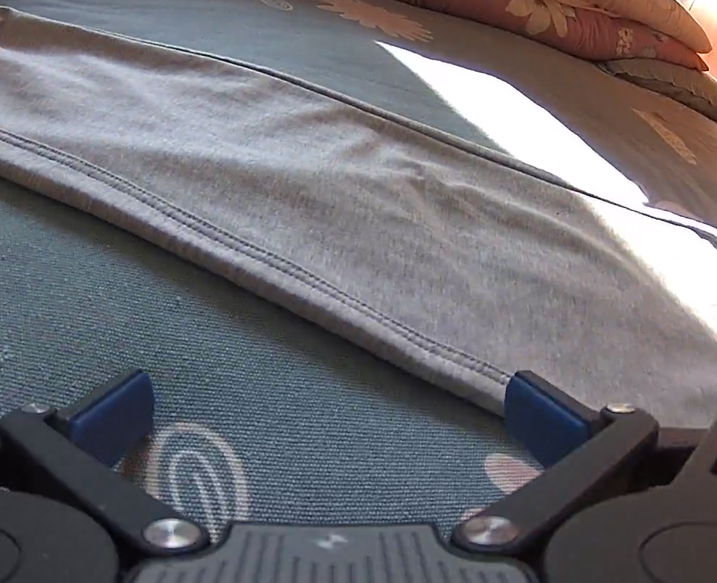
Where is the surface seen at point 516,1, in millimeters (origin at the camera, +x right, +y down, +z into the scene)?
(274, -481, 791)

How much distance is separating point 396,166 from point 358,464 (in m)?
0.20

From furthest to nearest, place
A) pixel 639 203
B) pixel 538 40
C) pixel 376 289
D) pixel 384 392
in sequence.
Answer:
pixel 538 40 → pixel 639 203 → pixel 376 289 → pixel 384 392

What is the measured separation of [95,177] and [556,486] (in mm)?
210

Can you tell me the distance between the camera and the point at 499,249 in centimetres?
28.0

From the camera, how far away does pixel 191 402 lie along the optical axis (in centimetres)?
15.6

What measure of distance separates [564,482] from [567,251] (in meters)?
0.25

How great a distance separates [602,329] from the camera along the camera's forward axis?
25.1 centimetres

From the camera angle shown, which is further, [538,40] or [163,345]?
[538,40]

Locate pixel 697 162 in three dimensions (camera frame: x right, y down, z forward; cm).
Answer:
(41.8, -14.8, 55.6)

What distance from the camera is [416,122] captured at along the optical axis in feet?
1.16

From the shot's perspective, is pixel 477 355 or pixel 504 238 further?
pixel 504 238

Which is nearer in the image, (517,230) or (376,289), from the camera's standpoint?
(376,289)

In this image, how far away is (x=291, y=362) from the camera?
0.18m

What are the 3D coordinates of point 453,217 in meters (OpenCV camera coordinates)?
(0.052, -0.039, 0.289)

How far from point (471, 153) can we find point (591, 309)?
0.473 ft

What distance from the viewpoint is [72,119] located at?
24.3cm

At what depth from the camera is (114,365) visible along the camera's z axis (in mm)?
156

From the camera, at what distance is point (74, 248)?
0.606ft

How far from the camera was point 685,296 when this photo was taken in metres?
0.30

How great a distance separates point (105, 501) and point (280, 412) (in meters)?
0.10

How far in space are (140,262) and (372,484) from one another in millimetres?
115

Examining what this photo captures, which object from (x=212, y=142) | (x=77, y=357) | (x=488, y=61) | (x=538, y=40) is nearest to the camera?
(x=77, y=357)
